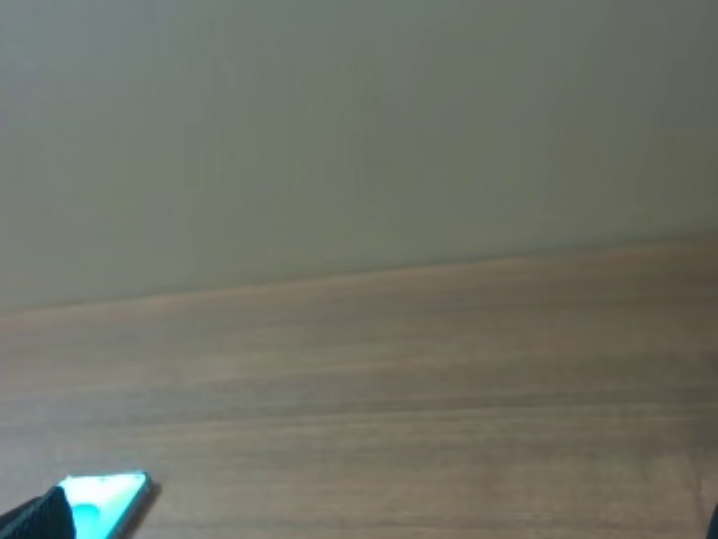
camera-to-spot at pixel column 295, row 352 distance:
532 mm.
the spot at pixel column 204, row 85 depth estimate:
606 mm.
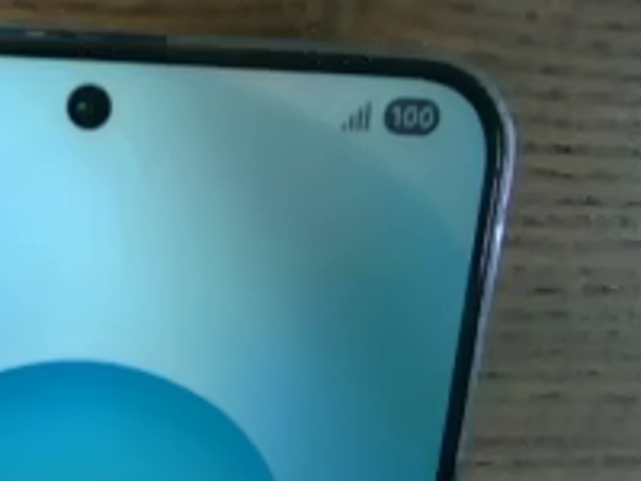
camera-to-spot at pixel column 158, row 222 distance:
83 mm.
the spot at pixel column 376, row 46 depth estimate:
94 mm.
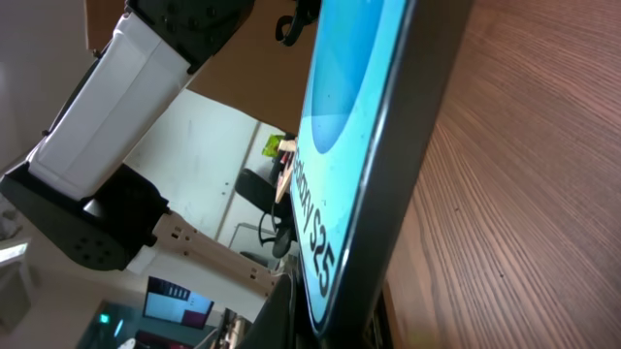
camera-to-spot at pixel column 84, row 119 distance:
259 mm.
the spot at pixel column 52, row 302 depth estimate:
3150 mm.
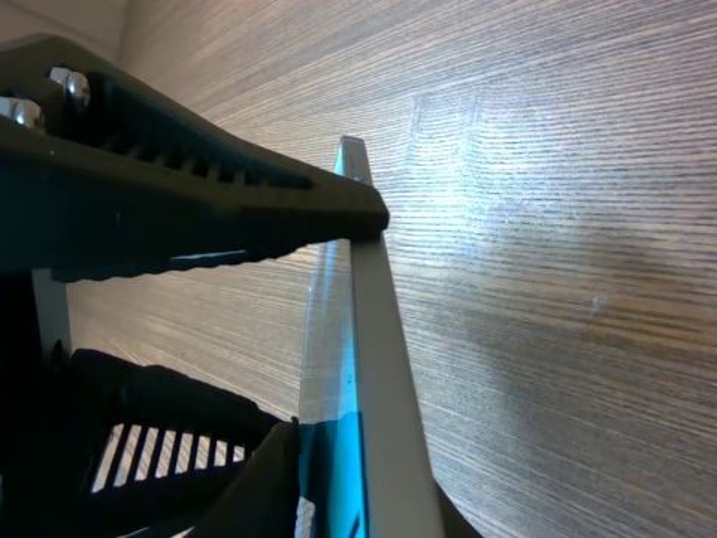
camera-to-spot at pixel column 424, row 206 distance:
237 mm.
the spot at pixel column 622, row 467 depth estimate:
162 mm.
